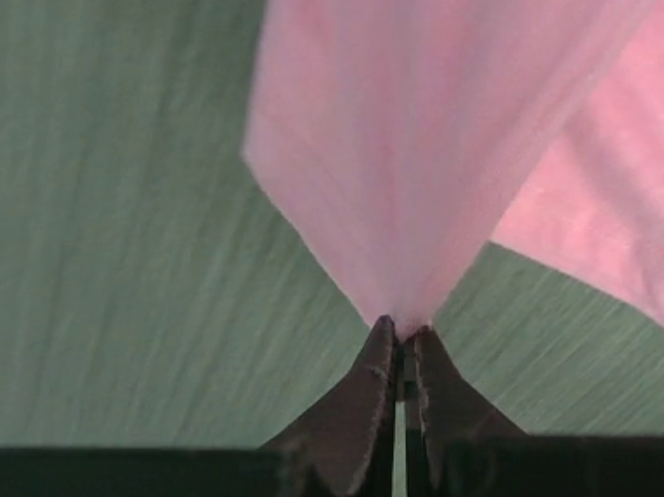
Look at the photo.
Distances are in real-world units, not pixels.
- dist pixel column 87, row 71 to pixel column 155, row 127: 0.030 m.
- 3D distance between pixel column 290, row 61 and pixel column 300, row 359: 0.136 m.
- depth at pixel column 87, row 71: 0.257 m.
